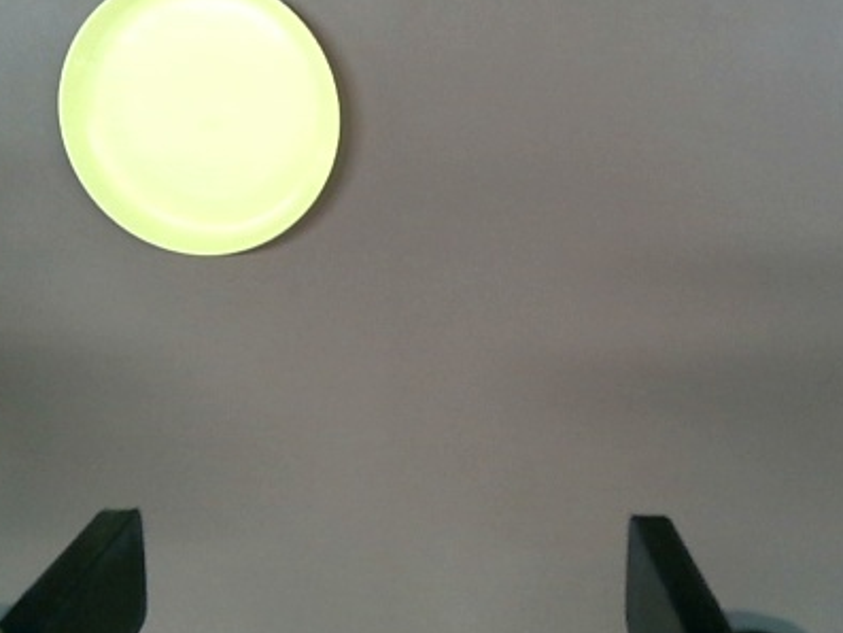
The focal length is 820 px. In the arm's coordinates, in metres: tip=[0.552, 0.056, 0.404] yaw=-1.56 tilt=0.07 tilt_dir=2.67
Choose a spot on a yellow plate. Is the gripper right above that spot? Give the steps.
Yellow plate: at (196, 96)
Going straight down, the gripper lands at: (445, 221)
Offset right in the picture ≈ -0.165 m
Offset up in the picture ≈ 0.086 m
Picture right, in the arm's axes = (cos(yaw), sin(yaw)) = (cos(-1.56), sin(-1.56)) = (0.011, -1.000)
Picture up, in the arm's axes = (-sin(yaw), cos(yaw)) = (1.000, 0.011)
Move = offset right · picture right + offset up · picture up = -0.165 · (0.011, -1.000) + 0.086 · (1.000, 0.011) = (0.084, 0.166) m
Target = tip + move = (0.552, 0.056) + (0.084, 0.166) = (0.636, 0.222) m
Distance to move = √(0.084² + 0.166²) = 0.186 m
Lined up (within 0.02 m)? 0.186 ≥ 0.02, so no
